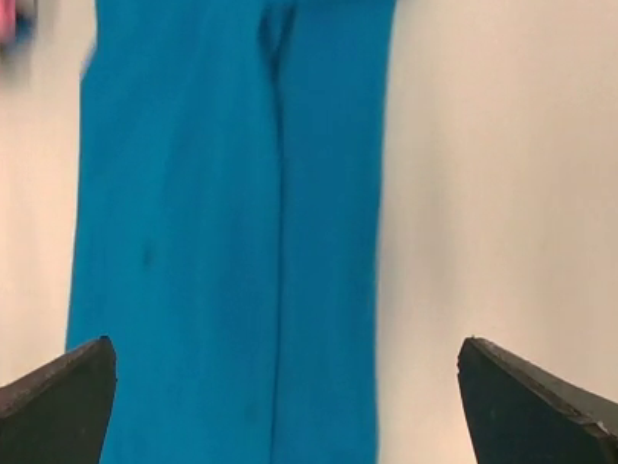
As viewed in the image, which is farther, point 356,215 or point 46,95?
point 46,95

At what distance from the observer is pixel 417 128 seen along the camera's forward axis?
34.2 cm

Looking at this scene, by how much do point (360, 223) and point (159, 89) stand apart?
0.511 ft

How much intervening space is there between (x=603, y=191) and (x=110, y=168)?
29.0 cm

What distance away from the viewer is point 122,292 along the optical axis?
1.212 ft

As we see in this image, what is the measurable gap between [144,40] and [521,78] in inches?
9.03

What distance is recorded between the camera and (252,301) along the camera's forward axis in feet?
1.123

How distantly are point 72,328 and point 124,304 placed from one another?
1.80 inches

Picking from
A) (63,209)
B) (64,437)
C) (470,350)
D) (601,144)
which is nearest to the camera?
(64,437)

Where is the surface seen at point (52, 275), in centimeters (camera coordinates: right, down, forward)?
(-17.7, 3.0, 39.9)

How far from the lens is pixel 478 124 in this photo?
1.094ft

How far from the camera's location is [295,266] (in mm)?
337

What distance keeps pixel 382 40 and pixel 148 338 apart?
223mm

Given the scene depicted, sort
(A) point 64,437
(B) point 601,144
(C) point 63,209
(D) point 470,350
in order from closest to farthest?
(A) point 64,437 < (D) point 470,350 < (B) point 601,144 < (C) point 63,209

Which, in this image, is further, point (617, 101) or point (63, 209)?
point (63, 209)

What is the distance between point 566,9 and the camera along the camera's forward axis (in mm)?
328

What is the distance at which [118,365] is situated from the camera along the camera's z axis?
14.30 inches

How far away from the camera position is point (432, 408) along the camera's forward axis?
31.8 cm

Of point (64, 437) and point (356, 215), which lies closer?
point (64, 437)

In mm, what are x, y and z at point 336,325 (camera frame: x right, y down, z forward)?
(14, 52, 328)

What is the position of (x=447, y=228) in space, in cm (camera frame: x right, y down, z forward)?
(7.5, -0.2, 33.0)

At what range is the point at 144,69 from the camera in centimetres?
38.3

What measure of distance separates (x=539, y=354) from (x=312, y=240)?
0.136 m
